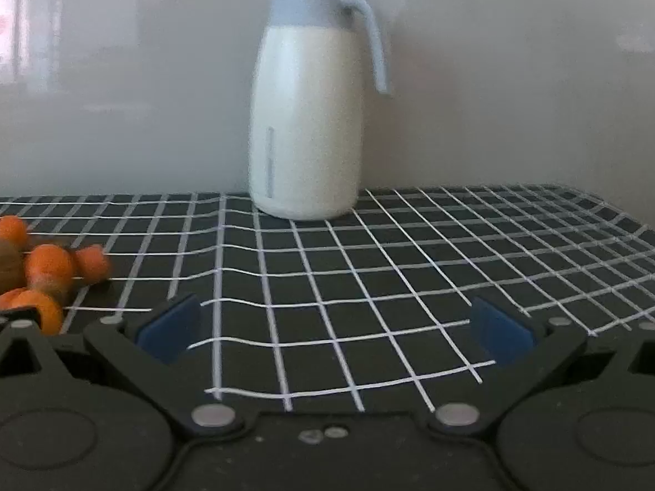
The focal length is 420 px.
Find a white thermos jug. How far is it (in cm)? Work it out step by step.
Pixel: (305, 164)
Endpoints: (253, 94), (362, 102)
Size in pixels = sqrt((362 - 253)^2 + (102 - 94)^2) = 109 px
Actual size: about 12.0 cm
Distance = focal length * actual size / size in pixels = 420 * 12.0 / 109 = 46.2 cm
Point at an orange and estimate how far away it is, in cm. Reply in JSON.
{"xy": [8, 226], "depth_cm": 30.2}
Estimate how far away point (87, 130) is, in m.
0.485
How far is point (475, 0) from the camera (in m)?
0.547
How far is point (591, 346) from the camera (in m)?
0.074
